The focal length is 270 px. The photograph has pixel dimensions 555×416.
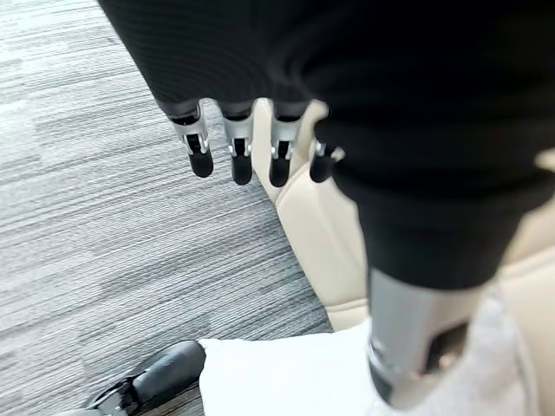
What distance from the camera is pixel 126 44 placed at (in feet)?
0.224

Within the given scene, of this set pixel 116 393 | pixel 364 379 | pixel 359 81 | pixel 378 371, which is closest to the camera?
pixel 359 81

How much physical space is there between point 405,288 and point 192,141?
134 mm

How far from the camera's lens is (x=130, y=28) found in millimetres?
61

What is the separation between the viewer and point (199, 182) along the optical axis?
1.908 feet

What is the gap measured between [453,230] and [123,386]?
1.682 ft

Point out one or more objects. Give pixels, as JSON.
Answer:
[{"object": "white cushion", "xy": [286, 378]}]

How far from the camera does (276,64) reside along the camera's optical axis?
0.061 metres

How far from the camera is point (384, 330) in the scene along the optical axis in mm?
63

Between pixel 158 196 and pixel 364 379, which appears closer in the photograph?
pixel 364 379

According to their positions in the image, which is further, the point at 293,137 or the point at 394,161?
the point at 293,137

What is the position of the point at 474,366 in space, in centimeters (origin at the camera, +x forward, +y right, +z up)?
(16.9, 11.9, -8.8)

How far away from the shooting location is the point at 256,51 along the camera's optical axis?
0.061 m

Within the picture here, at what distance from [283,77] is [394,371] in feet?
0.248

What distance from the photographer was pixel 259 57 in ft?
0.206

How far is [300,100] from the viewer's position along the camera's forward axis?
0.091m

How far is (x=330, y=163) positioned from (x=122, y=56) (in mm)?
777

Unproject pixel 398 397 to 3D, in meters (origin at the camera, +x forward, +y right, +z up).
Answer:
(0.073, 0.031, -0.046)
